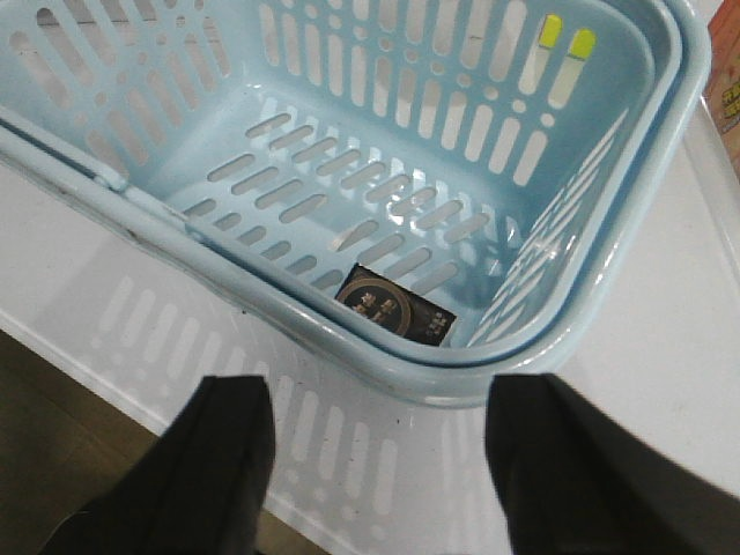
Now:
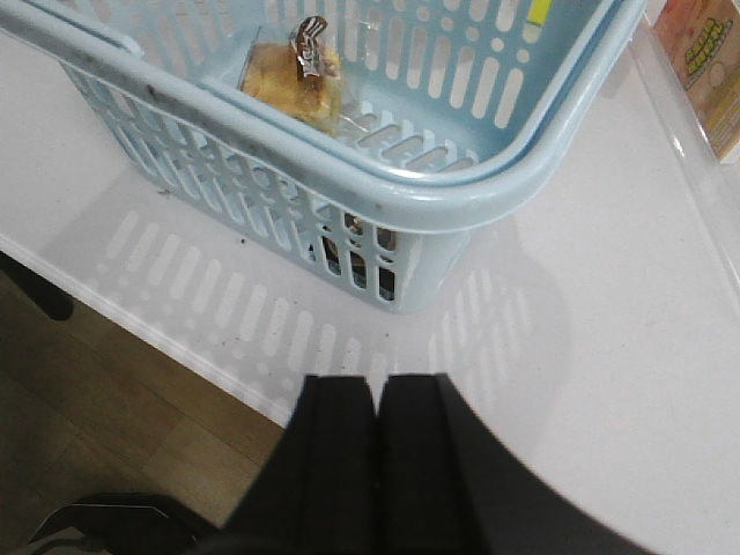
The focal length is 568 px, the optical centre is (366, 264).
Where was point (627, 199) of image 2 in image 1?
[655, 260]
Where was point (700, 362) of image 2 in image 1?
[730, 450]
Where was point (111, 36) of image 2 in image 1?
[88, 164]
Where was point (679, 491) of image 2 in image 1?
out of view
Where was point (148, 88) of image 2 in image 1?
[130, 232]
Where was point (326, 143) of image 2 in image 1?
[331, 309]
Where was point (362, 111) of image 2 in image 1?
[372, 158]
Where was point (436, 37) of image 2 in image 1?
[451, 90]
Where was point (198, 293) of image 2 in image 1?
[197, 371]
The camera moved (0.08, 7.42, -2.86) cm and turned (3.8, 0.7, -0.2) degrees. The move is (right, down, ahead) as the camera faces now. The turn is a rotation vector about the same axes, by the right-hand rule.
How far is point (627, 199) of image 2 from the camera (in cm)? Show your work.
Match in image 1: (655, 260)
Lens distortion: small
Corrected for the turn = (655, 260) rotated by (-3.8, -0.7, 0.2) degrees = (647, 299)
Disparity in y = 299 - 199 = 100 px
Pixels from centre = 299 - 264 = 35 px
Depth = (focal length * move down - pixels from centre * move ahead) / disparity = (568 * 7.42 - 35 * (-2.86)) / 100 = (4214.56 - (-100.1)) / 100 = 4314.66 / 100 = 43.1 cm
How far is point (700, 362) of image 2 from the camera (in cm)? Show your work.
Match in image 1: (730, 450)
Lens distortion: small
Corrected for the turn = (730, 450) rotated by (-3.8, -0.7, 0.2) degrees = (728, 492)
Disparity in y = 492 - 362 = 130 px
Pixels from centre = 492 - 264 = 228 px
Depth = (focal length * move down - pixels from centre * move ahead) / disparity = (568 * 7.42 - 228 * (-2.86)) / 130 = (4214.56 - (-652.08)) / 130 = 4866.64 / 130 = 37.4 cm
